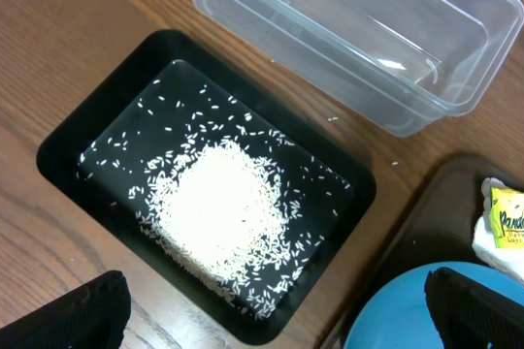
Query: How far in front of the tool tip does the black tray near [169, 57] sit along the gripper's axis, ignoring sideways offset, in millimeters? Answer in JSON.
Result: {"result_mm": 291}
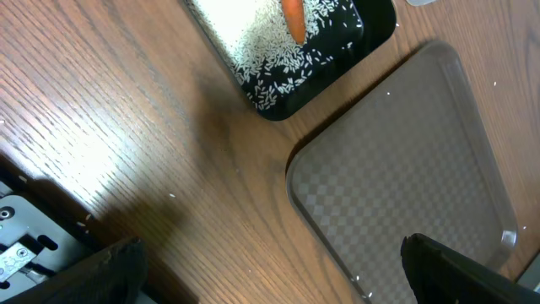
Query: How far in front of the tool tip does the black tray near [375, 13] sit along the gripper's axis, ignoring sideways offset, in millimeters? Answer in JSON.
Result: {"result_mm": 265}
